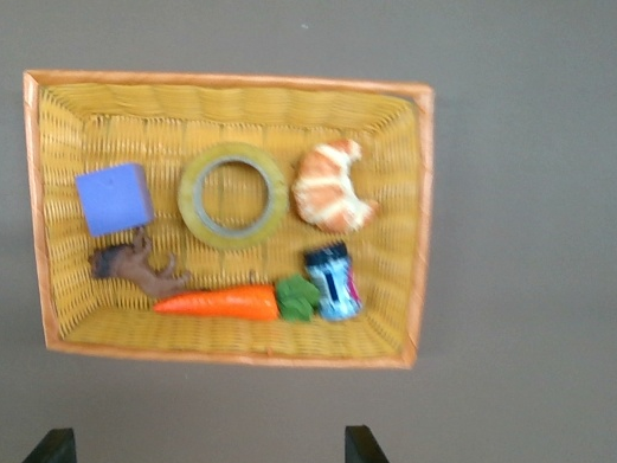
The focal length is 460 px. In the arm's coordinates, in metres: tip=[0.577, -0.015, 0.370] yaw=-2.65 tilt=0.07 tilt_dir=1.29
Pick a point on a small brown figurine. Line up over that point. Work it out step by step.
Small brown figurine: pixel (139, 269)
Spot straight below the gripper: (244, 267)
Gap right in the image ≈ -0.114 m
Gap up in the image ≈ 0.004 m
Image right, in the arm's axes = (cos(yaw), sin(yaw)) = (cos(-2.65), sin(-2.65)) = (-0.882, -0.472)
Image up, in the arm's axes = (-sin(yaw), cos(yaw)) = (0.472, -0.882)
Move = gap right × image right + gap up × image up = -0.114 × (-0.882, -0.472) + 0.004 × (0.472, -0.882) = (0.102, 0.050) m
New position = tip + move = (0.577, -0.015) + (0.102, 0.050) = (0.679, 0.035) m
Length of the move = √(0.102² + 0.050²) = 0.114 m
Lined up to begin with (within 0.02 m)? 0.114 ≥ 0.02, so no
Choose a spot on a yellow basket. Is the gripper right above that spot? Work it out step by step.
Yellow basket: pixel (229, 97)
Spot straight below the gripper: (244, 267)
Gap right in the image ≈ -0.012 m
Gap up in the image ≈ 0.177 m
Image right, in the arm's axes = (cos(yaw), sin(yaw)) = (cos(-2.65), sin(-2.65)) = (-0.882, -0.472)
Image up, in the arm's axes = (-sin(yaw), cos(yaw)) = (0.472, -0.882)
Move = gap right × image right + gap up × image up = -0.012 × (-0.882, -0.472) + 0.177 × (0.472, -0.882) = (0.094, -0.150) m
New position = tip + move = (0.577, -0.015) + (0.094, -0.150) = (0.671, -0.165) m
Length of the move = √(0.094² + (-0.150)²) = 0.177 m
Lined up (within 0.02 m)? 0.177 ≥ 0.02, so no
